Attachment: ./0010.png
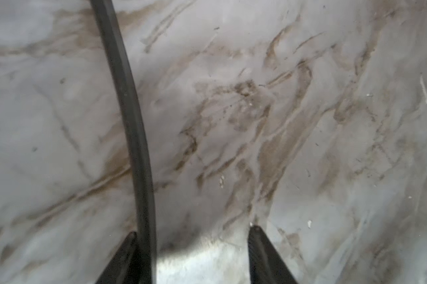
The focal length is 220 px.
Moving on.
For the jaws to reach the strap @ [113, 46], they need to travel 30 mm left, 70 mm up and 32 mm forward.
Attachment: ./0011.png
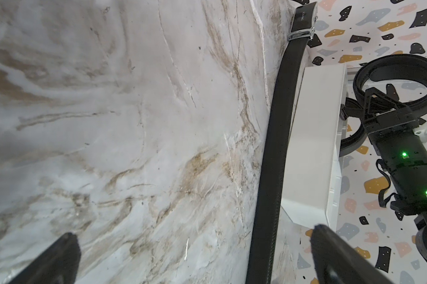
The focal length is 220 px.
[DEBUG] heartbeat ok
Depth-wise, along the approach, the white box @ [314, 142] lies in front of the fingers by 286 mm.
